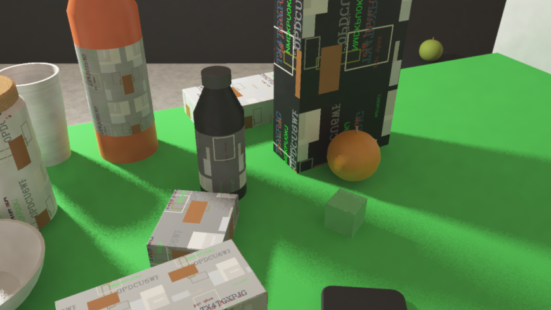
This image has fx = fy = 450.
When you look at this photo, can you tell me which of the two, the box at column 193, row 224 or the cup at column 44, row 107, is positioned farther away from the camera that took it? Answer: The cup
Depth of pixel column 92, row 290 from the viewer (m)? Answer: 0.305m
Based on this photo, what's the distance between the cup at column 44, row 107 and the bottle at column 220, row 134 (m)? Answer: 0.226m
Would pixel column 214, row 257 be farther from the viewpoint than pixel column 139, row 45? Reply YES or NO. Answer: NO
I'd like to know the distance between the box at column 193, row 224 and pixel column 214, row 257. Report lengths in m. Answer: 0.107m
distance from camera to the bottle at column 220, row 134 (m)? Answer: 0.459m
What's the camera depth reading for pixel column 411, row 205 (m)? Answer: 0.508m
